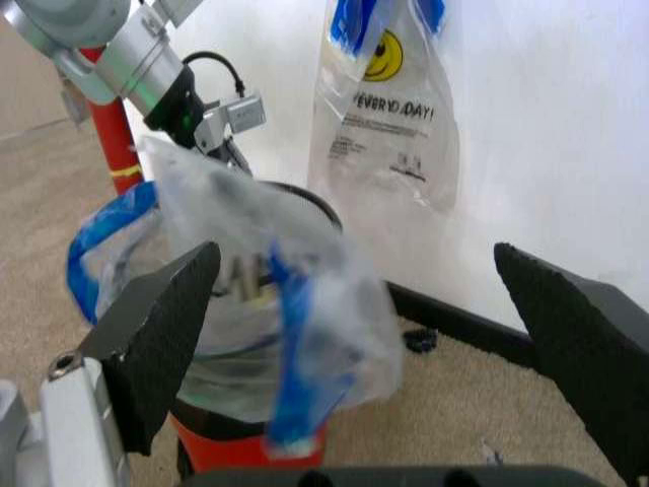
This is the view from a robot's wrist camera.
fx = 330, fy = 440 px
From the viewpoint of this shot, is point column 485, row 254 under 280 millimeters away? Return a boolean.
False
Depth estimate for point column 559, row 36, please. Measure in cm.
About 36.6 centimeters
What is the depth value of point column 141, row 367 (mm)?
About 73 millimeters
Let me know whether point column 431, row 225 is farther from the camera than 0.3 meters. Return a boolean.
True
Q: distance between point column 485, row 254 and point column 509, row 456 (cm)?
About 21.6 centimeters
